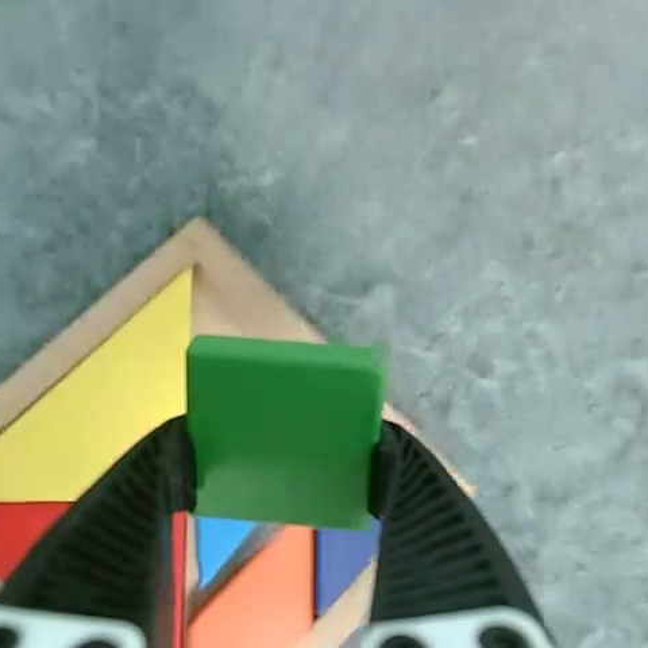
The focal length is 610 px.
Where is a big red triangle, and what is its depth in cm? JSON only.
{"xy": [2, 532], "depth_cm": 16.5}
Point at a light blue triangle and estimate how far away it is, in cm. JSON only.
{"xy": [220, 536], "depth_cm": 17.6}
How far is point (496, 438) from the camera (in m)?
0.196
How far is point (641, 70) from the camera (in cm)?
22.9
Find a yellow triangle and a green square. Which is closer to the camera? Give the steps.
Yellow triangle: at (127, 388), depth: about 17.7 cm
Green square: at (282, 412), depth: about 11.4 cm
Compare the depths: 11.4 < 17.7
Closer to the camera: green square
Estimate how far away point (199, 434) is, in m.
0.117
